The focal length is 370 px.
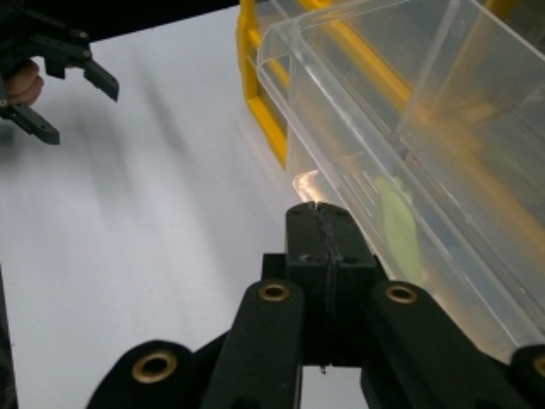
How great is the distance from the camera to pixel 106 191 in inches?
17.01

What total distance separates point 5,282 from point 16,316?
0.040 m

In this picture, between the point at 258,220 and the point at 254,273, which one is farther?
the point at 258,220

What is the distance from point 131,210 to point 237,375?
1.304 ft

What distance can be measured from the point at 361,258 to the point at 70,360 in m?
0.351

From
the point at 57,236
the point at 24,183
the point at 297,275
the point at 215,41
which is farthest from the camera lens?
the point at 215,41

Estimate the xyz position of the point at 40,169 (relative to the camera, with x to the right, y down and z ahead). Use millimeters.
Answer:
(-278, -42, 446)

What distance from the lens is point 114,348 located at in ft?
1.128

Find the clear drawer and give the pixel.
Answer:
(445, 154)

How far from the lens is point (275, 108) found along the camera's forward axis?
44.5cm

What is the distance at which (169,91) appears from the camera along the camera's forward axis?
20.31 inches

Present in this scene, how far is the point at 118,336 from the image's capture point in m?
0.349

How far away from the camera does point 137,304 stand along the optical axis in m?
0.365

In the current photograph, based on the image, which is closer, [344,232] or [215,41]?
[344,232]

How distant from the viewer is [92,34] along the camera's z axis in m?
0.664

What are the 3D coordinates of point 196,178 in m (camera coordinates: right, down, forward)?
(-0.090, -0.031, 0.443)

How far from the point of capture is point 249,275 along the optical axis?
0.379 m

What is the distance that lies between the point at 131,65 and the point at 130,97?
6.6 centimetres
